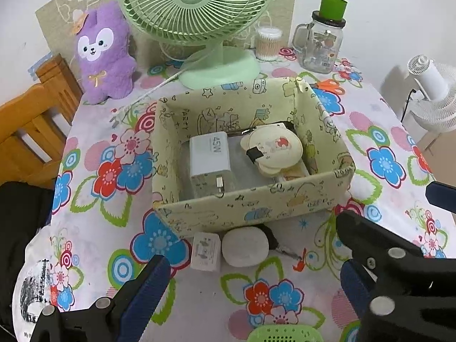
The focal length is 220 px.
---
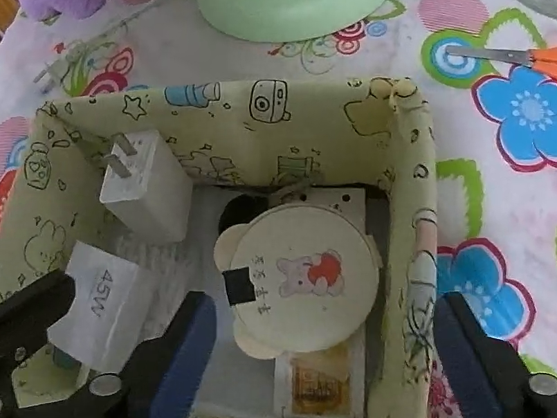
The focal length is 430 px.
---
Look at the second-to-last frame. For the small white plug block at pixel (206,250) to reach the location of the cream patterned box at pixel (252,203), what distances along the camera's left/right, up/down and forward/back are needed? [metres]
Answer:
0.047 m to the right, 0.049 m up, 0.018 m back
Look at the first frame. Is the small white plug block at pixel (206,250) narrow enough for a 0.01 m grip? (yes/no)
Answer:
no
